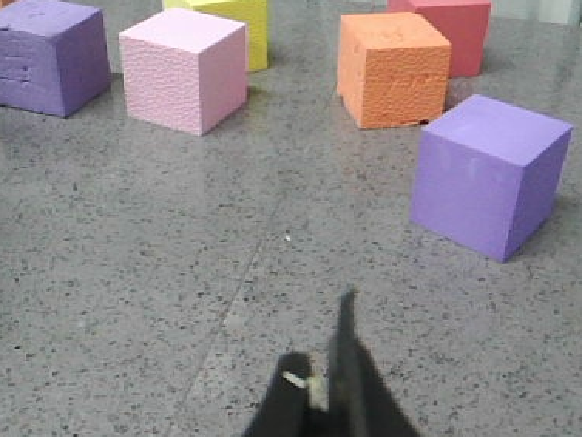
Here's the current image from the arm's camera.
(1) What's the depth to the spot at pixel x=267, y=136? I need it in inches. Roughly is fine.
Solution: 20 in.
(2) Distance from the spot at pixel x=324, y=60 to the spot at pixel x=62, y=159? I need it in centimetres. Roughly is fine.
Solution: 24 cm.
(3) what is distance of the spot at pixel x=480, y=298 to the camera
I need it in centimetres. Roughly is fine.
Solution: 38 cm.
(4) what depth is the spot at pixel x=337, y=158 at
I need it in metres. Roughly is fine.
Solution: 0.49 m.
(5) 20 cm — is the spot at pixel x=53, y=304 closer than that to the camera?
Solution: Nope.
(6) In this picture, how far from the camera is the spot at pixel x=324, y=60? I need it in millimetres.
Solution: 619 mm.
